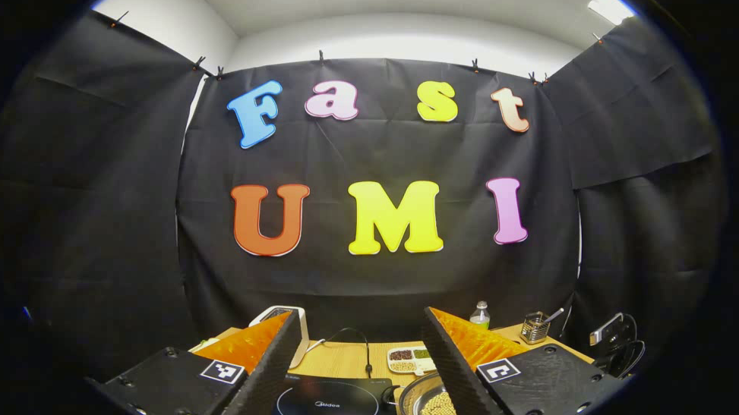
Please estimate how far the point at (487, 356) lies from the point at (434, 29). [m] approx 1.948 m
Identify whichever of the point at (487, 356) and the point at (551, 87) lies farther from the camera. It would be the point at (551, 87).
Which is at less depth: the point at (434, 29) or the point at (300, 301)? The point at (300, 301) is the nearer one.
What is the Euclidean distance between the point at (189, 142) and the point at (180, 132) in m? It's about 0.075 m.
